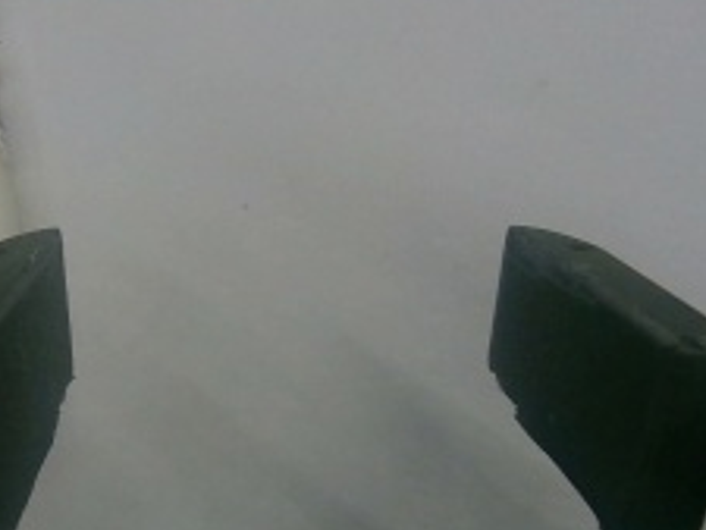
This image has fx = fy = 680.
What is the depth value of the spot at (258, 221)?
143 millimeters

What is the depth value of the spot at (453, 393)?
127 millimeters

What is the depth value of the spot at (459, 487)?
118 millimeters

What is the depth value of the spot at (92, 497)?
106 millimeters

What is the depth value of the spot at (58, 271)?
89 millimeters

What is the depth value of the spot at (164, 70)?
165 millimeters

